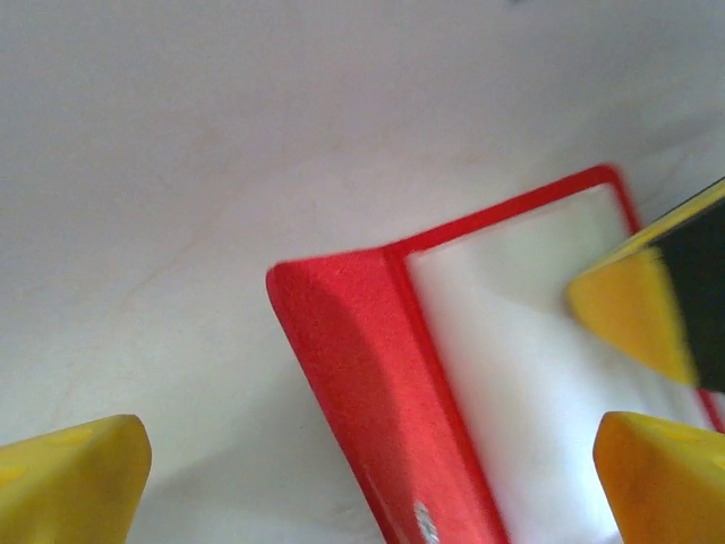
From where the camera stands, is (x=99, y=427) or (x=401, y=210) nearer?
(x=99, y=427)

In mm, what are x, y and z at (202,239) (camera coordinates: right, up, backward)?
(-48, 10, -133)

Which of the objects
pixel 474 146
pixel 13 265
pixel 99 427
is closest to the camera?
pixel 99 427

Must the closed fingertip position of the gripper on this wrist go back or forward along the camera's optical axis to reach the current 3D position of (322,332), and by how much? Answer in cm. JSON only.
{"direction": "forward", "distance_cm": 4.1}

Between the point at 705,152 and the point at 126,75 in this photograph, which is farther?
the point at 705,152

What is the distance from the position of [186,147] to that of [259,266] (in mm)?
43

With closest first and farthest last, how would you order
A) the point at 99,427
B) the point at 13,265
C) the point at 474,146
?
the point at 99,427, the point at 13,265, the point at 474,146

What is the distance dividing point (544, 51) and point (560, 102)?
0.77 inches

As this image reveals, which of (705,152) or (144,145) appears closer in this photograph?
(144,145)

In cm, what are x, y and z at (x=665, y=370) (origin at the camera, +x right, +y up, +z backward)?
(7.4, -2.4, -10.8)

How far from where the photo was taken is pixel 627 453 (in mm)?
83

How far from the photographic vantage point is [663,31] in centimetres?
16.8

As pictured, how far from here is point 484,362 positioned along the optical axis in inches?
5.61

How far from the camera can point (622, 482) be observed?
8.4 cm

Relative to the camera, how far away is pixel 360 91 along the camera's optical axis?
0.15m

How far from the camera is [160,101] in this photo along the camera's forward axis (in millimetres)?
136

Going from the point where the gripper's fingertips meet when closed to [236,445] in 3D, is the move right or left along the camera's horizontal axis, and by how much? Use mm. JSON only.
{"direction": "left", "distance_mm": 39}

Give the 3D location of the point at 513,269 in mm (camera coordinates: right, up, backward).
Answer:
(50, 1, -147)

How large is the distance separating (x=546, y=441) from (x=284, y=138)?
129 millimetres

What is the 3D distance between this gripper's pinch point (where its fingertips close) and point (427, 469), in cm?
5.2

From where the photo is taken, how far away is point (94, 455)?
0.256ft

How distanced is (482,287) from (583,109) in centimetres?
7.7

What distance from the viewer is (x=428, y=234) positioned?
0.14 metres

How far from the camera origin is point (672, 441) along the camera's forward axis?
74 mm

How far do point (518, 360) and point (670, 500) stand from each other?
0.07 meters

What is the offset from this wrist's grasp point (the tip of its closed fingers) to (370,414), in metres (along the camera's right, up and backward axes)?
(0.001, -0.008, -0.041)

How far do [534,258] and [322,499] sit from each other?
101mm
